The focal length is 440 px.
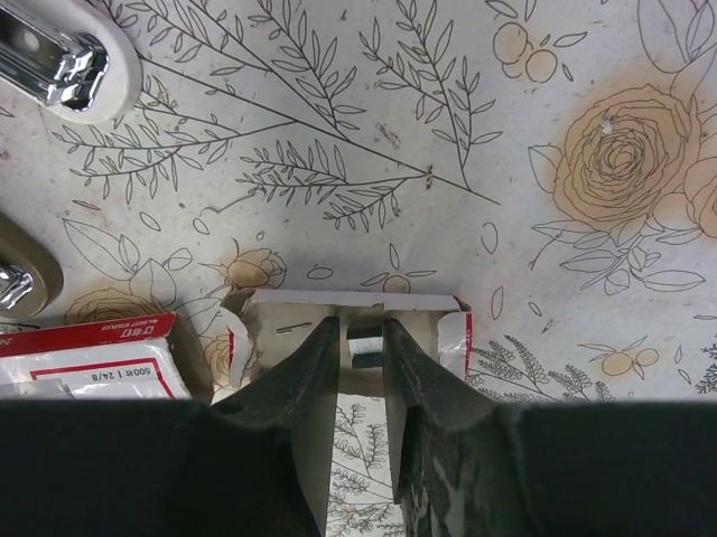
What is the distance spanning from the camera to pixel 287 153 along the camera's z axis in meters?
0.125

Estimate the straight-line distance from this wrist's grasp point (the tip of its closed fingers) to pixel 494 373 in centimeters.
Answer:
5.5

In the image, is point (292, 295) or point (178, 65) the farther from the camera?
point (292, 295)

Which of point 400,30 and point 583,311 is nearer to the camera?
point 400,30

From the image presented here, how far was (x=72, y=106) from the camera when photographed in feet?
0.359

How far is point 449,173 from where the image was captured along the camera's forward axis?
0.419 feet

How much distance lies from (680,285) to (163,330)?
0.170 metres

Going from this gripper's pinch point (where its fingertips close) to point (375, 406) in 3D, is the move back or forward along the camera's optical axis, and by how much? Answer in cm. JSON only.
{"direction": "forward", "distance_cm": 2.1}

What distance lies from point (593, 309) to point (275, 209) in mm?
112

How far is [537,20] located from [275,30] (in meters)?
0.066

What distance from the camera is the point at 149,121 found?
4.73 inches

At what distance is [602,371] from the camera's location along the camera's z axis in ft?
0.534

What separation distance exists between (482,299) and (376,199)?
50mm

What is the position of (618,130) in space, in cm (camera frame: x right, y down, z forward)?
(7.2, -4.0, 12.2)

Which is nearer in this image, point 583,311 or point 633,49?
point 633,49

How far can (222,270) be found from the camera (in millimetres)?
142

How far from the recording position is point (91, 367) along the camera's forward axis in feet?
0.450

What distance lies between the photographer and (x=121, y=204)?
13.1cm

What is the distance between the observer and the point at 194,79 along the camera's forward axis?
11.5 centimetres

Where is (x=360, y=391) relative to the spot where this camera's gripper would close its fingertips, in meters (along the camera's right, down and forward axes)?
(0.000, 0.024, 0.008)

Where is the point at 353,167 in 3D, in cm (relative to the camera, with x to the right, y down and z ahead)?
(-0.3, -3.1, 12.7)

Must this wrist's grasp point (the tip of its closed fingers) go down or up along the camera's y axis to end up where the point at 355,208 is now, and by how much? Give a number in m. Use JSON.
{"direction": "up", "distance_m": 0.038}

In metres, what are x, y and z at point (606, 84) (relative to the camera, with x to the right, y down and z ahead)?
(0.066, -0.051, 0.116)

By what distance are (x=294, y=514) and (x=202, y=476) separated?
0.039 m

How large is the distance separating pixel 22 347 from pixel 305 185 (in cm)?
10.5
